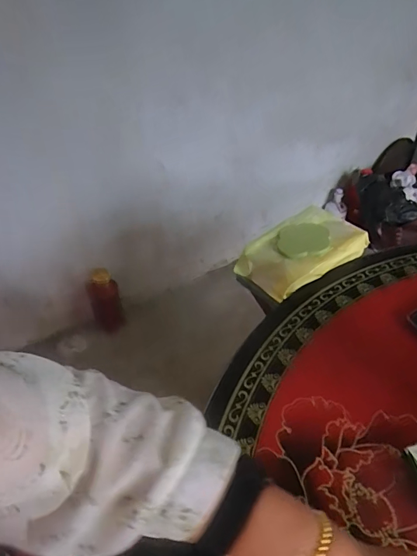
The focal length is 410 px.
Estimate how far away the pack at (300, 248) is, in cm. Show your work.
Endpoints: (249, 280), (350, 222)
Actual span ≈ 18.3 cm
Span in pixels = √((350 - 249)² + (280 - 222)²) = 116 px
Depth = focal length · actual span / span in pixels = 410 · 18.3 / 116 = 64.7 cm
